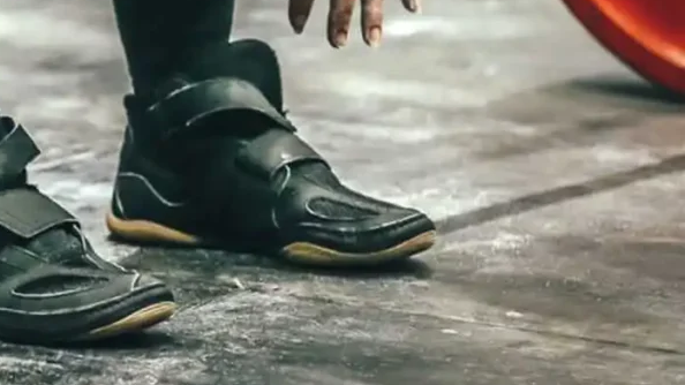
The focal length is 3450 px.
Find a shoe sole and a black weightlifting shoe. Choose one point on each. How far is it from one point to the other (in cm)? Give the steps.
Shoe sole: pixel (286, 251), depth ~ 270.6 cm
Black weightlifting shoe: pixel (245, 175), depth ~ 272.8 cm
Difference in the image plane ~ 6.7 cm
Depth difference = 272.8 - 270.6 = 2.2 cm
Straight-line distance = sqrt(difference in the image plane**2 + depth difference**2) = sqrt(6.7**2 + 2.2**2) = 7.1 cm
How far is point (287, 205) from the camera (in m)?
2.70
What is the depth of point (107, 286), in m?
2.53
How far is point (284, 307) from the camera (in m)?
2.61
